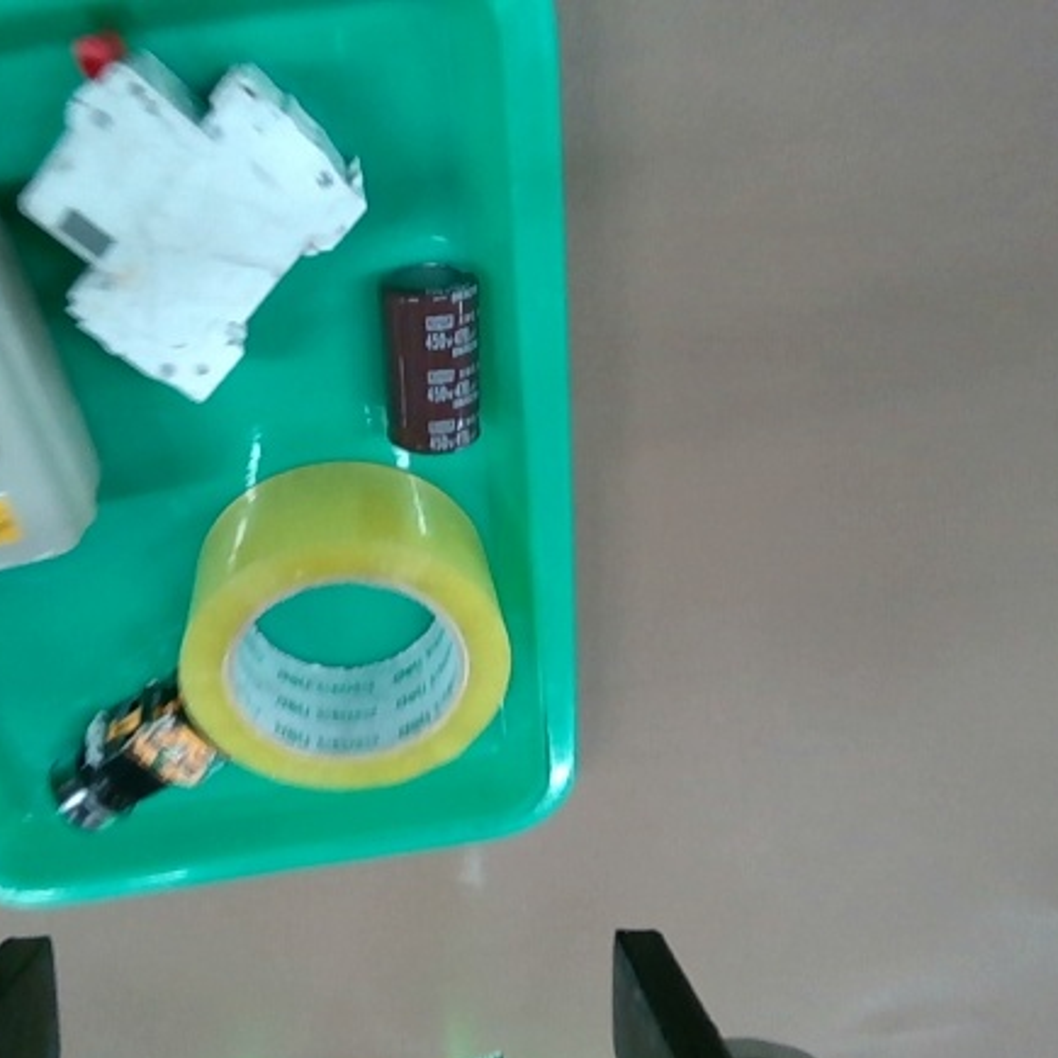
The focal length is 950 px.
If the tape were laid flat and centered on top of the dark brown cylindrical capacitor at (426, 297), would it overhang the edges?
Answer: yes
If a lid made to fit the tape were put over the dark brown cylindrical capacitor, would it be too small?
Answer: no
If the tape is the target, which direction of camera turn would correct the aim, right or left?
Answer: left
